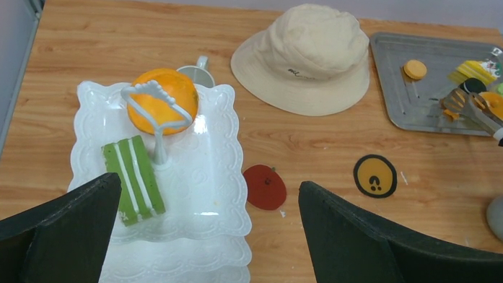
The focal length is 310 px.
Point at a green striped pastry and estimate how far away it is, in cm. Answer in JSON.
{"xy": [131, 179], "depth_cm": 23.9}
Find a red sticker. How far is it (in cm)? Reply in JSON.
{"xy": [265, 187], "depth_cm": 54.5}
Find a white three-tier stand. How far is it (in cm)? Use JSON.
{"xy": [94, 114], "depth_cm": 27.8}
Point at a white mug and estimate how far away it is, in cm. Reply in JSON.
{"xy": [198, 73], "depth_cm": 53.3}
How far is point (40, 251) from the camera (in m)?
0.08
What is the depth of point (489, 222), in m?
0.54
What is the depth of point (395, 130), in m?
0.62
